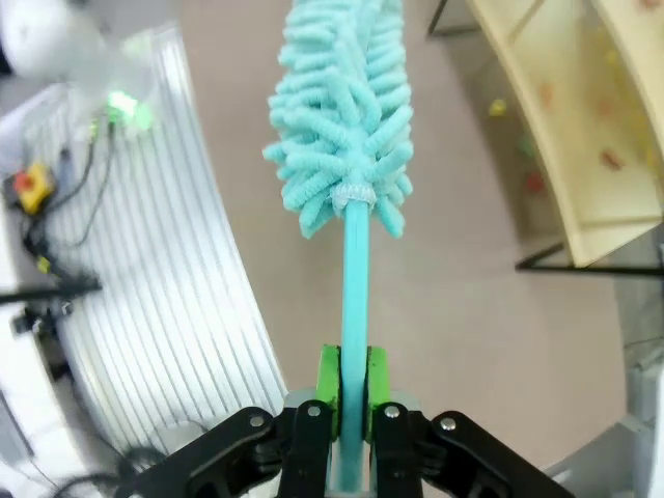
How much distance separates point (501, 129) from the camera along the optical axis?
1.644ft

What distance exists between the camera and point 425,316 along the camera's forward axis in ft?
1.711

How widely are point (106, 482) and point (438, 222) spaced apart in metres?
0.839

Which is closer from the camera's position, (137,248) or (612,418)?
(612,418)

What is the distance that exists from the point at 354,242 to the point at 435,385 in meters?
0.435

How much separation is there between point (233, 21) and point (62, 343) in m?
0.753

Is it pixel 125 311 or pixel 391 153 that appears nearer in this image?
pixel 391 153

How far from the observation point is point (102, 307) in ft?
2.320

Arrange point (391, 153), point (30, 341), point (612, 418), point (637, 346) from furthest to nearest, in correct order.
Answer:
point (637, 346) > point (30, 341) > point (612, 418) > point (391, 153)

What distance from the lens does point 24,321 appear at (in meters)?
0.609

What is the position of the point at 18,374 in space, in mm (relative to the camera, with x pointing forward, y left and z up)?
(598, 662, -246)

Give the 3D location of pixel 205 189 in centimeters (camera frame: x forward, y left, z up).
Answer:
(69.9, 23.0, 13.6)

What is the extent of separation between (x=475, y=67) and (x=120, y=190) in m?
0.703

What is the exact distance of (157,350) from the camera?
702 millimetres

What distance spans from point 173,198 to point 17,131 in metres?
0.570

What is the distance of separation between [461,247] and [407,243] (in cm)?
7.8

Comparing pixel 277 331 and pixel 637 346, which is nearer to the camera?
pixel 277 331

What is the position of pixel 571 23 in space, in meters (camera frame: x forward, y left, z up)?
(0.331, -0.306, 0.294)

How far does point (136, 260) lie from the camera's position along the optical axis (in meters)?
0.703

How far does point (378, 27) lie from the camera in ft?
0.549

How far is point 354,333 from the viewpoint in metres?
0.154

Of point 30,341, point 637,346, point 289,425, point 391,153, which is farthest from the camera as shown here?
point 637,346

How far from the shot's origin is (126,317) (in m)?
0.705
